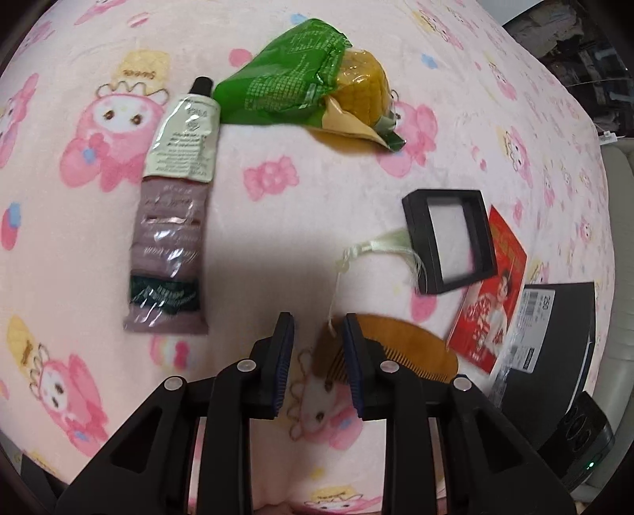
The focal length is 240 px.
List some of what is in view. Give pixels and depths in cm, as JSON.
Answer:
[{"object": "small black frame box", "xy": [449, 238], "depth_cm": 15.8}, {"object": "pink cartoon blanket", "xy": [277, 222], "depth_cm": 12.3}, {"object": "pale tassel", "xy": [380, 248], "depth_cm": 14.1}, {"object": "tube", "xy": [174, 206], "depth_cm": 10.0}, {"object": "wooden comb", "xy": [404, 349], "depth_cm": 13.7}, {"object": "green corn packet", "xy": [312, 83], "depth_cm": 10.3}]

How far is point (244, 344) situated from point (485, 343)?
0.644 feet

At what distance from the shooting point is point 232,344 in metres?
0.11

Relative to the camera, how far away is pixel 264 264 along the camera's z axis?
120mm

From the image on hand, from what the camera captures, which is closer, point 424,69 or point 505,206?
point 424,69

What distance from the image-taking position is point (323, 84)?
0.340 feet

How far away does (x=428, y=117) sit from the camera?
0.520 feet

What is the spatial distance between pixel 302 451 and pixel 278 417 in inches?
1.44

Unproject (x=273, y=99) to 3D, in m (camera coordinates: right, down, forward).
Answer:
(-0.022, -0.085, 0.108)

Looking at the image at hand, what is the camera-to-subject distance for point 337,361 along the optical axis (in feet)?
0.43

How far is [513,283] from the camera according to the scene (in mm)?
182

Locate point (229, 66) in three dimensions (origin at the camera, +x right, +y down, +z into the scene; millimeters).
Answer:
(-53, -119, 108)

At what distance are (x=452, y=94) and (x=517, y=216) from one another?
0.14 meters

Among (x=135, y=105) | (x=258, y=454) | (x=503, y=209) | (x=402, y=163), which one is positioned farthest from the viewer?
(x=503, y=209)

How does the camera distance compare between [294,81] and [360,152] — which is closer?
[294,81]

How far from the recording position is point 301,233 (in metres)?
0.13

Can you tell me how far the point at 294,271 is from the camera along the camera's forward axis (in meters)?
0.12

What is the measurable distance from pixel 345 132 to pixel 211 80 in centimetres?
8.6
